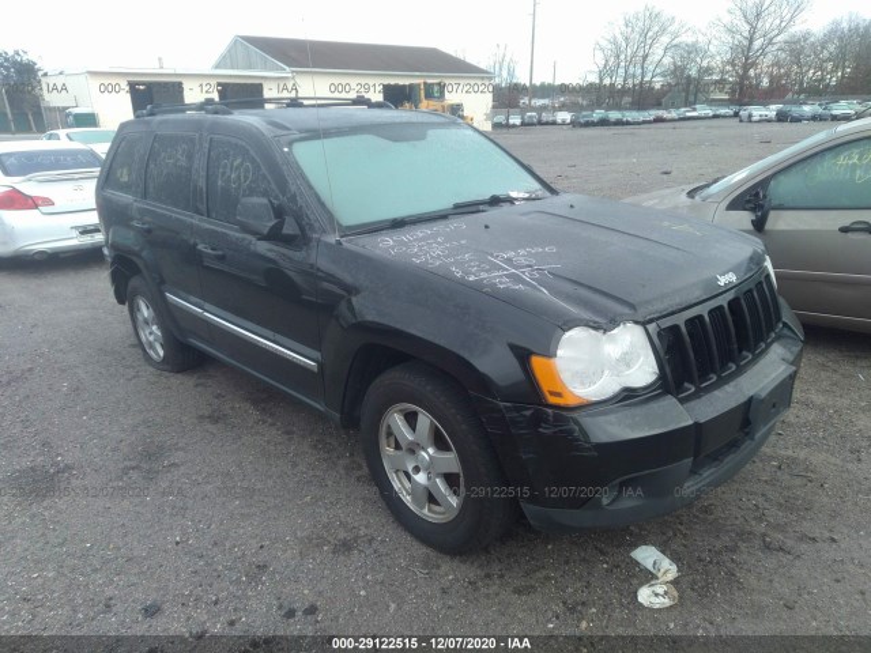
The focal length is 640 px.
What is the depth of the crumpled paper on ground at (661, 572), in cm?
258.4
